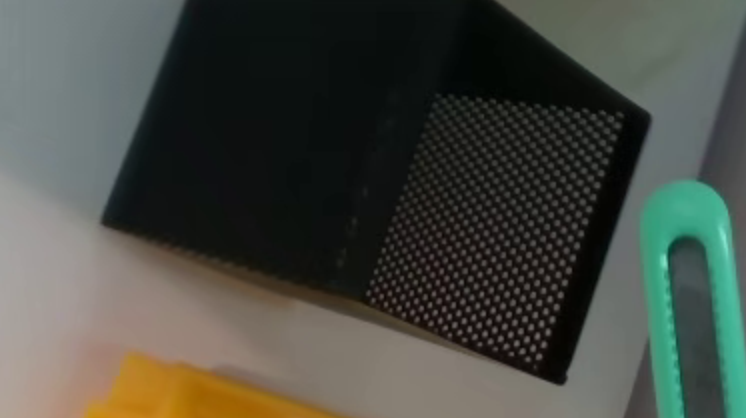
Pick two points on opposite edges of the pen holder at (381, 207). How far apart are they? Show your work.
Real size ≈ 12.8 cm
Opposite edges: (162, 64), (616, 221)
Size in pixels = √((616 − 162)² + (221 − 64)²) = 480 px
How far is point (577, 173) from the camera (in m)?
0.308
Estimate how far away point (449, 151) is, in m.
0.340
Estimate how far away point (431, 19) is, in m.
0.258
